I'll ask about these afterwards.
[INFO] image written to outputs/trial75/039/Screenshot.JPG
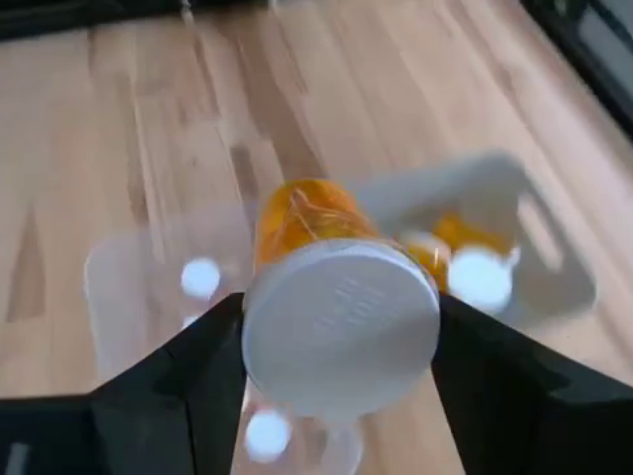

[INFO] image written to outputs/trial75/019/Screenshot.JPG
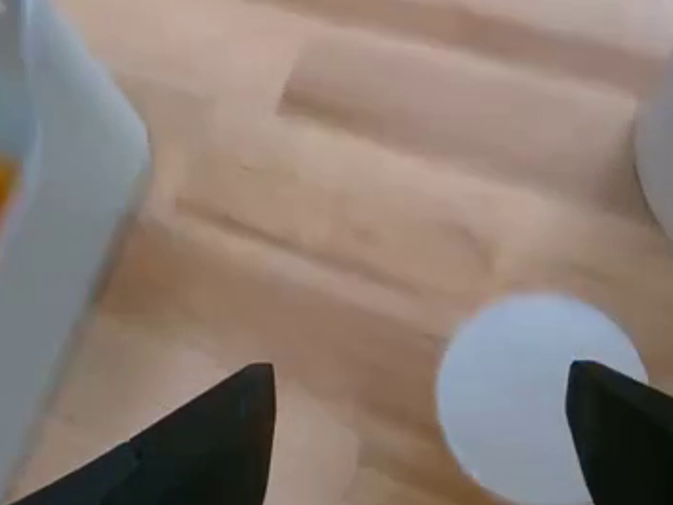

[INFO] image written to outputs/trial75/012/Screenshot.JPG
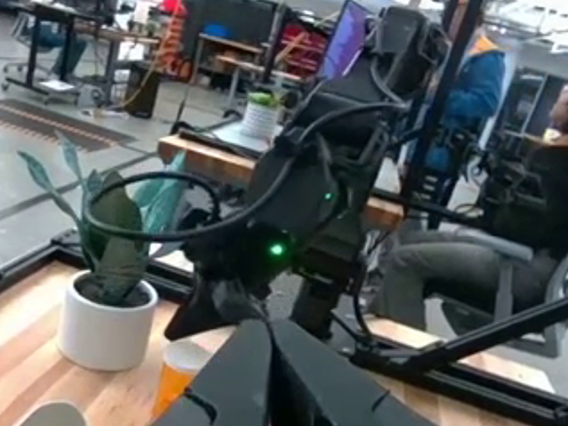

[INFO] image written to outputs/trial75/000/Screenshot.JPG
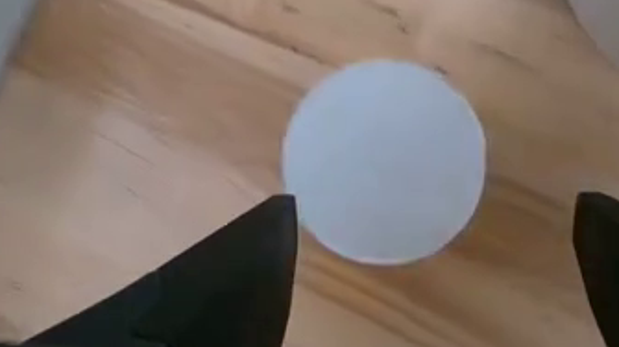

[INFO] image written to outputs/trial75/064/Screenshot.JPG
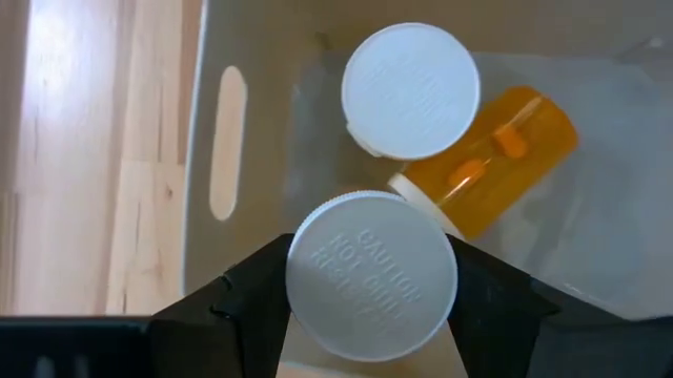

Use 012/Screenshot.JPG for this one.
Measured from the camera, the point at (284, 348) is 90 mm away.
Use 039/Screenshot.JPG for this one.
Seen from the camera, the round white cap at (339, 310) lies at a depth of 90 mm.
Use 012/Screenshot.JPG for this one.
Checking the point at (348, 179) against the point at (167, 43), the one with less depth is the point at (348, 179).
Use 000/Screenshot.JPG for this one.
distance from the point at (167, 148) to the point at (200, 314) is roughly 153 mm
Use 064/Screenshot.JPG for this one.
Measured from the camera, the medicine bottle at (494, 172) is 138 mm away.
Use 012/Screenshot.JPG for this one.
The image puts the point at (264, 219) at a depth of 491 mm.
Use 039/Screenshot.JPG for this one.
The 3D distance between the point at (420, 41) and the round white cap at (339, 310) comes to 507 mm.
